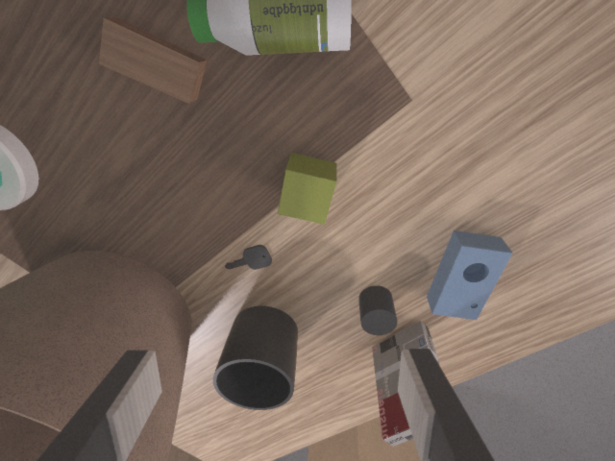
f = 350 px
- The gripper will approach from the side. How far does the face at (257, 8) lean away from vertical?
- About 82°.
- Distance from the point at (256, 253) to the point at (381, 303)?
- About 143 millimetres.
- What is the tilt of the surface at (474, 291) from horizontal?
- About 0°.
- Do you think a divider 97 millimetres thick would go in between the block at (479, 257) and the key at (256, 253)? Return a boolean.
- True
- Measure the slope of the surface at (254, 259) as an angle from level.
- About 0°.
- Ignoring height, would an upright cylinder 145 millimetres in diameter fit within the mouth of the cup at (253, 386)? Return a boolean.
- False
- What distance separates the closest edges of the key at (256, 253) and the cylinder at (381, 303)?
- About 108 millimetres.
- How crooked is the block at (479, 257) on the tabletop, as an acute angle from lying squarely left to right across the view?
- About 83°.
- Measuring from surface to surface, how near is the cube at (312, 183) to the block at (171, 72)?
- About 91 millimetres.
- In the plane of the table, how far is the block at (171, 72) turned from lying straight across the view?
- About 24°.
